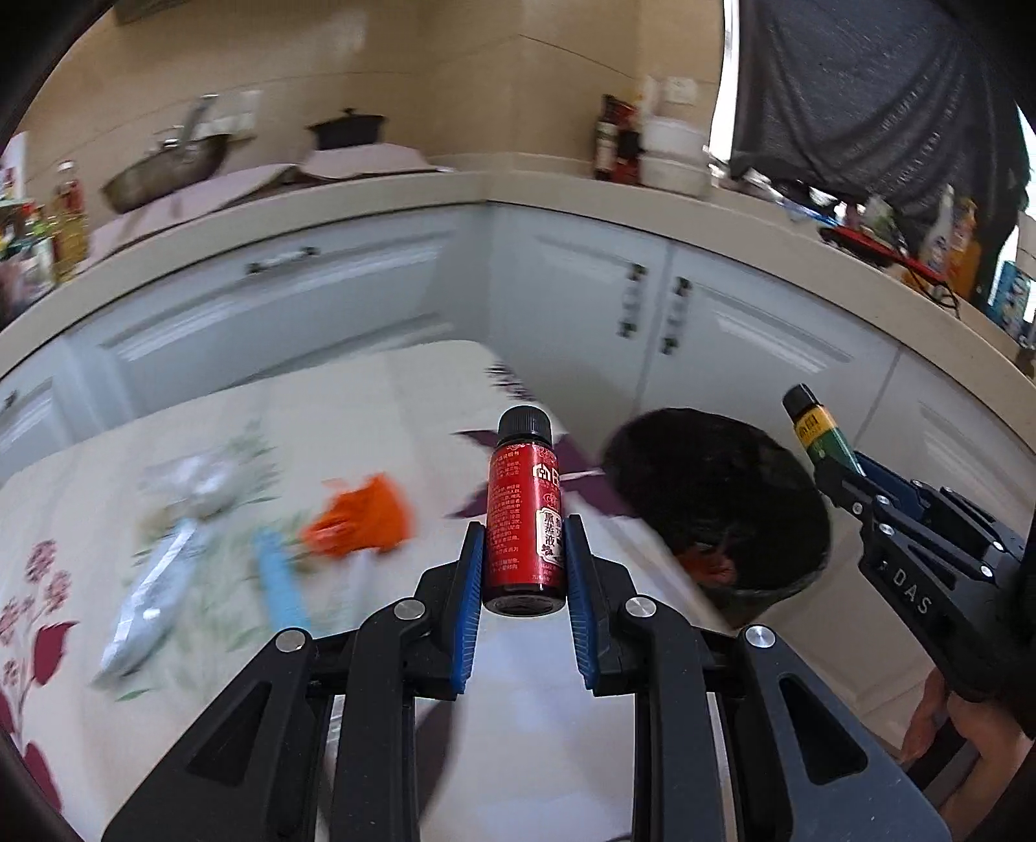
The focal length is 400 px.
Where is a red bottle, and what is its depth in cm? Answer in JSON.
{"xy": [523, 519], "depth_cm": 10.9}
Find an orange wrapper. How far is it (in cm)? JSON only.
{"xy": [363, 519], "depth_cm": 19.3}
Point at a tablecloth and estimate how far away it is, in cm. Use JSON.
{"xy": [363, 414], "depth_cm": 31.0}
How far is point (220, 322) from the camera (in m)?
0.463
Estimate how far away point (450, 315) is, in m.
0.792
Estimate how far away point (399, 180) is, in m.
0.534
